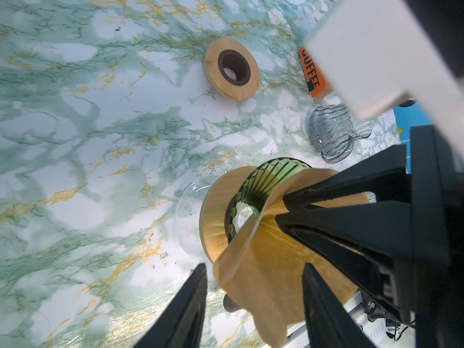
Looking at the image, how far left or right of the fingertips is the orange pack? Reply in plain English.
Seen from the wrist camera, the orange pack is offset from the fingertips by 6.0 in right.
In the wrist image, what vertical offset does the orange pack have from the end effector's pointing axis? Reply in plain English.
In the wrist camera image, the vertical offset of the orange pack from the gripper's pointing line is 1.0 in up.
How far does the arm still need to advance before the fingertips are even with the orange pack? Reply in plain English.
Measured along the approach axis, the fingertips are short of the orange pack by 15.5 in.
